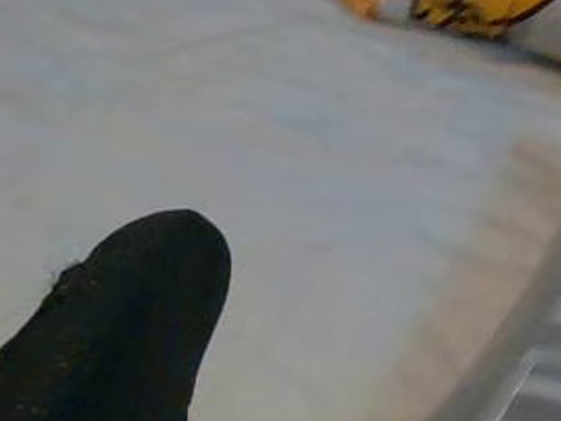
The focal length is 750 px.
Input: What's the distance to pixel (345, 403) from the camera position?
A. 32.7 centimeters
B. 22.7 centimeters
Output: A. 32.7 centimeters
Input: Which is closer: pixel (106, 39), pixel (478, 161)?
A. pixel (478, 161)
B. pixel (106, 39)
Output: A. pixel (478, 161)
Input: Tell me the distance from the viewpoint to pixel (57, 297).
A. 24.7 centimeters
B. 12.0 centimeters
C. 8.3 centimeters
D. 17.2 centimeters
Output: C. 8.3 centimeters
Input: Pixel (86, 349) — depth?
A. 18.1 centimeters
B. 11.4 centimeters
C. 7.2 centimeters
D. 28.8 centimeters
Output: C. 7.2 centimeters
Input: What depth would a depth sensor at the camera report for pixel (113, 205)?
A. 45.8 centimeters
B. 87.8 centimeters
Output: A. 45.8 centimeters
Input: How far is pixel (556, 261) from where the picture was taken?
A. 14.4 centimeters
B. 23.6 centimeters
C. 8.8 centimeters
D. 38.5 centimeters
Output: B. 23.6 centimeters
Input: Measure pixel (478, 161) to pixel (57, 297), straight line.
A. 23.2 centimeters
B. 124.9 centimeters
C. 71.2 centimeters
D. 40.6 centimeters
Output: D. 40.6 centimeters
